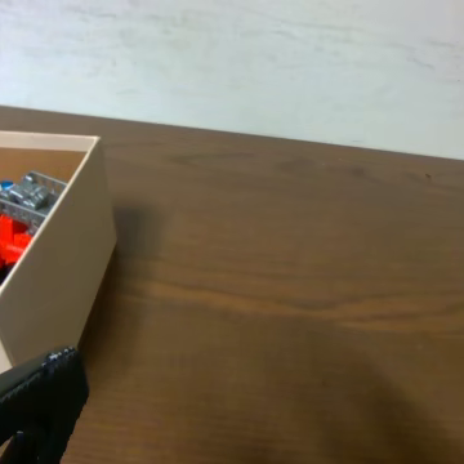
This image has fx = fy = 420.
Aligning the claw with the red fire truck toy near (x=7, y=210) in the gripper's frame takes 18.4 centimeters to the left and 3.3 centimeters down.
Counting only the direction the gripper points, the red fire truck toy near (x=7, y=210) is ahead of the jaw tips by 18.7 centimeters.
